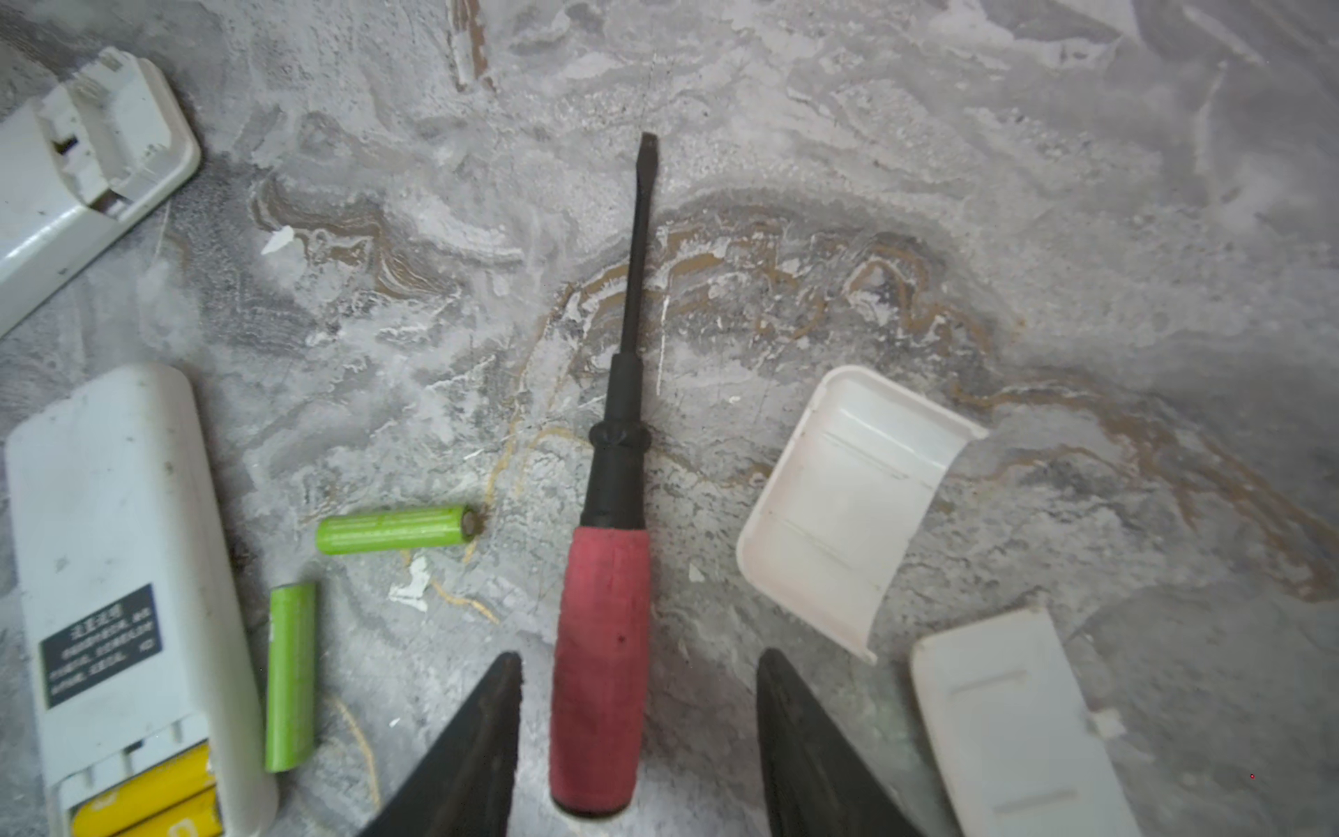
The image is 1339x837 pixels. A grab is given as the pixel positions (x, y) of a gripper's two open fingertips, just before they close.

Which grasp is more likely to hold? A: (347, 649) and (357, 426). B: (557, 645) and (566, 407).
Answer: A

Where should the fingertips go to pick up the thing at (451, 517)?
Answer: [[405, 593], [406, 467]]

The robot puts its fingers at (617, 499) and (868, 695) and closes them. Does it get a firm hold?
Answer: No

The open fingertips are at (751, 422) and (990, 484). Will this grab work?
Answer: Yes

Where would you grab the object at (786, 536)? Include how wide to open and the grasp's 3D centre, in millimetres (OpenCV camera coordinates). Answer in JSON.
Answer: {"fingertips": [[735, 437], [937, 557]], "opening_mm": 53, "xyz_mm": [48, 20, 115]}

